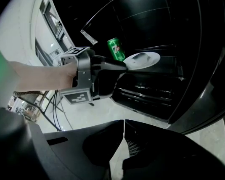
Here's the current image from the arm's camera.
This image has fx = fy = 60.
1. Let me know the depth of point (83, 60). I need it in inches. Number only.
4.8
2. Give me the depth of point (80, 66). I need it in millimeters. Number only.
122
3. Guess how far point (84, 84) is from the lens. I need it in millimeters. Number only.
110
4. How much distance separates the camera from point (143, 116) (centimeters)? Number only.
31.2
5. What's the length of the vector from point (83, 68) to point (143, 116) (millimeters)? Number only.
354
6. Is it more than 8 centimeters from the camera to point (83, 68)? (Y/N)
Y
